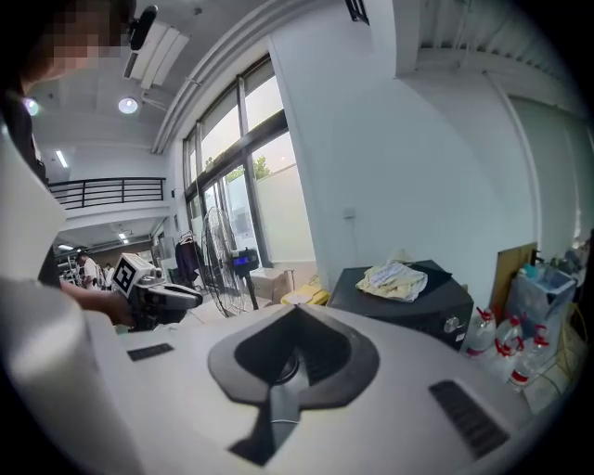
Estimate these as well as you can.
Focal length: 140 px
The machine at column 418, row 301 has a depth from the camera of 0.41 m.
Between the surface at column 231, row 173 and the surface at column 328, row 184, the nearer to the camera turns out to be the surface at column 328, row 184.
In this image, the depth of the surface at column 183, row 149 is roughly 3.17 m.
Measured from the camera, the surface at column 182, row 214 is 3.18 m away.
From where the picture was taken, the surface at column 222, row 173 is about 2.35 m away.
The camera sees the surface at column 303, row 128 at a depth of 1.21 m.
The surface at column 321, row 252 lies at roughly 1.30 m from the camera.
